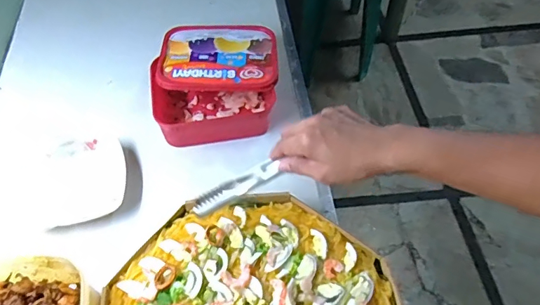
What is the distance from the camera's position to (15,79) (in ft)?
2.686

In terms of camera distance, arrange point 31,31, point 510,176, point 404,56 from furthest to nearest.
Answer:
point 404,56, point 31,31, point 510,176

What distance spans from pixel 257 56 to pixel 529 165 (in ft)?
1.498

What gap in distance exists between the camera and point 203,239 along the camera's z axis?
23.53 inches

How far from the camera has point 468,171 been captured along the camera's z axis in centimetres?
42.9

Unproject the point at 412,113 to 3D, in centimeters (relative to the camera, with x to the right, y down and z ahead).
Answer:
(50.1, -14.1, 167.5)

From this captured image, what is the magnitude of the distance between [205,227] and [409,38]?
1597mm

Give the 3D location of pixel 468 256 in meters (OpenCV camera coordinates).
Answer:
(0.570, 0.300, 1.396)

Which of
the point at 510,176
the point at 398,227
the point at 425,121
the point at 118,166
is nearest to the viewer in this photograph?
the point at 510,176

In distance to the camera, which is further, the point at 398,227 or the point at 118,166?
the point at 398,227

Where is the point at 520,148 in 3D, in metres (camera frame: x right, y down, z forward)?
(0.218, -0.004, 0.422)

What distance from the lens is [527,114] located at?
1690 mm

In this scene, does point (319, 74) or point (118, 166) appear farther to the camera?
point (319, 74)

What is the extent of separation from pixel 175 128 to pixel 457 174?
1.336 feet

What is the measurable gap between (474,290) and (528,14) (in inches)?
49.17

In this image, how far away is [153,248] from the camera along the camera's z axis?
593mm

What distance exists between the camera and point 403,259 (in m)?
1.384

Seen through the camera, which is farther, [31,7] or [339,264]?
[31,7]

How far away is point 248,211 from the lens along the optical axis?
639 millimetres

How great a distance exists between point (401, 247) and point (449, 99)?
0.624 m

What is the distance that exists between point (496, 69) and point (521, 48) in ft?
0.497

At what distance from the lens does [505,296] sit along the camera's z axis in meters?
1.351

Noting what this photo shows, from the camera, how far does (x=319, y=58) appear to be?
1.727 metres
